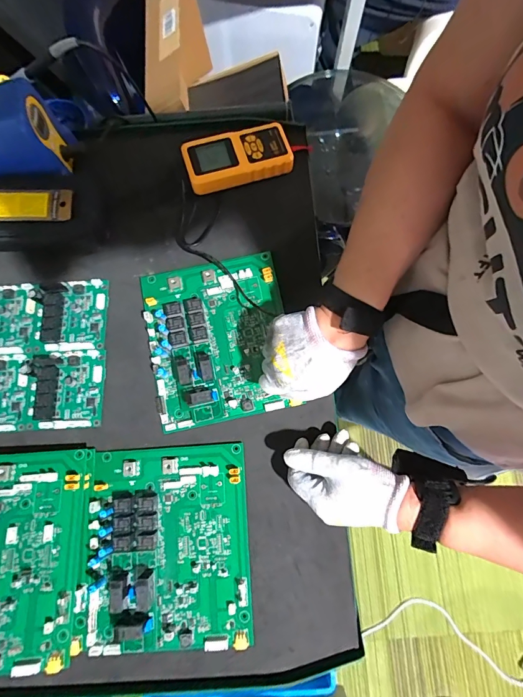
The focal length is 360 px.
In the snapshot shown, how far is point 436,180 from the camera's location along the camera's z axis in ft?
1.000

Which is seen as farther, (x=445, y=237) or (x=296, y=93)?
(x=296, y=93)

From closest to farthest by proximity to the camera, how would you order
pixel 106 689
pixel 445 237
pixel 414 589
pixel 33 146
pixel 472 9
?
pixel 472 9 < pixel 445 237 < pixel 106 689 < pixel 33 146 < pixel 414 589

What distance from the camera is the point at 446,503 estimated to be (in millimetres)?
316

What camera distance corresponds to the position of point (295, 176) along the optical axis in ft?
1.646

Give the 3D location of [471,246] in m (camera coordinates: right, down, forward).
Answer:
(0.152, -0.074, 0.259)

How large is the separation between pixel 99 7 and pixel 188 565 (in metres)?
0.937

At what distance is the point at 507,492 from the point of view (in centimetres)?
31.8

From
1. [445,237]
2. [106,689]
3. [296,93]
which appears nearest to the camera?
[445,237]

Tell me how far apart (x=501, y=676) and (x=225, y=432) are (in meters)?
1.380

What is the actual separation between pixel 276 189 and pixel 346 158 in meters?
0.626

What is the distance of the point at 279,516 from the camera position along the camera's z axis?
40.0 cm

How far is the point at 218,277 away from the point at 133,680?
1.471ft

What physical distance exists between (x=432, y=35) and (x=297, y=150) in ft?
3.153

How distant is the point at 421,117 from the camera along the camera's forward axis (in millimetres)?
291

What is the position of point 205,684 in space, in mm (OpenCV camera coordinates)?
(-56, 337, 359)

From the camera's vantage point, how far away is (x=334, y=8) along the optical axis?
1.039 m

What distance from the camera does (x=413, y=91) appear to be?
0.299 meters

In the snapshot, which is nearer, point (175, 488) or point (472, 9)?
point (472, 9)

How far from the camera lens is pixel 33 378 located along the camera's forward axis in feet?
1.436

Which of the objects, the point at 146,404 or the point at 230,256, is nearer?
the point at 146,404

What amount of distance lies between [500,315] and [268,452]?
0.926 feet

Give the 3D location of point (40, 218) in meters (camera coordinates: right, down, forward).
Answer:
(-0.277, -0.163, 0.449)
